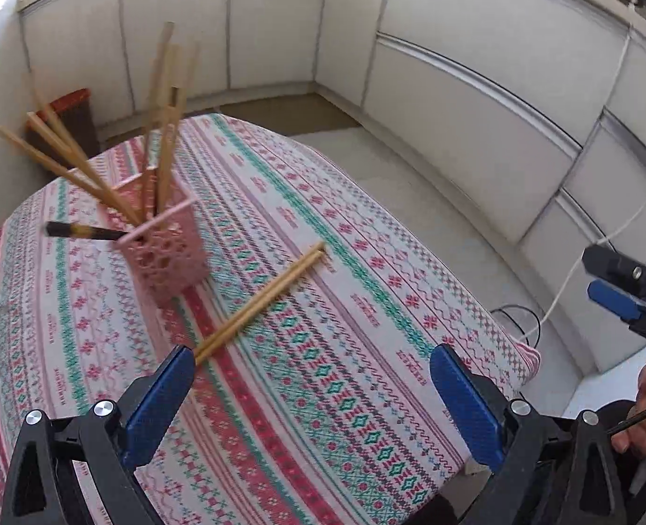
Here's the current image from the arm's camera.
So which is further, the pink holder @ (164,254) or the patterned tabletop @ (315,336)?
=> My answer is the patterned tabletop.
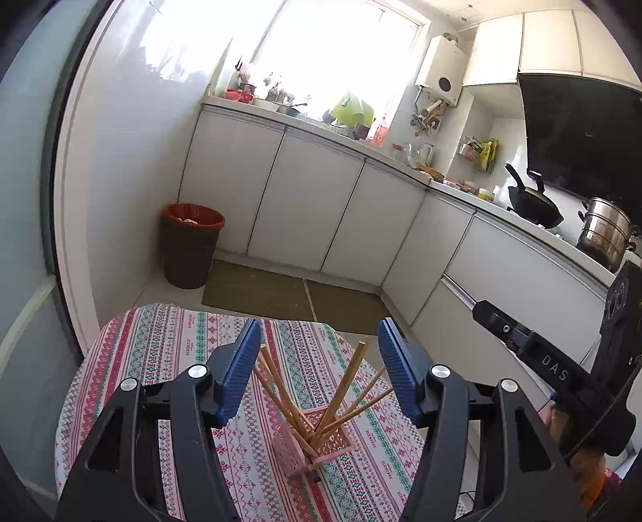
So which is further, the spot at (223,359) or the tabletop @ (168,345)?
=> My answer is the tabletop @ (168,345).
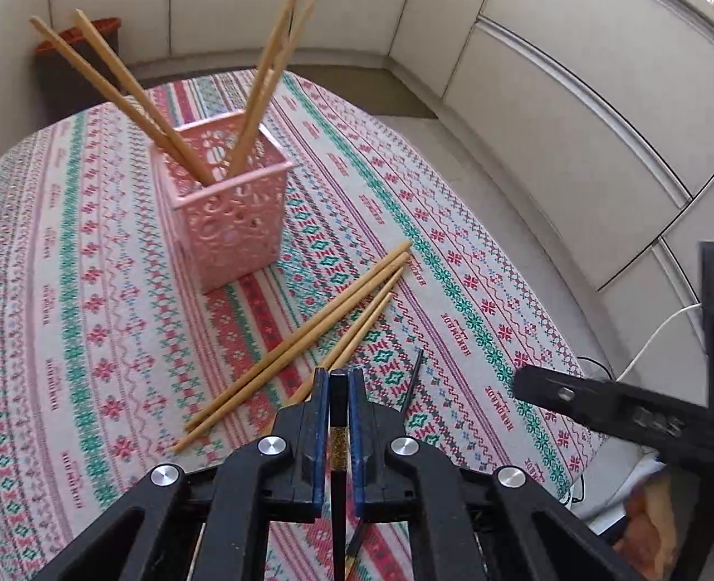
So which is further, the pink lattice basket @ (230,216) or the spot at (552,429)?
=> My answer is the spot at (552,429).
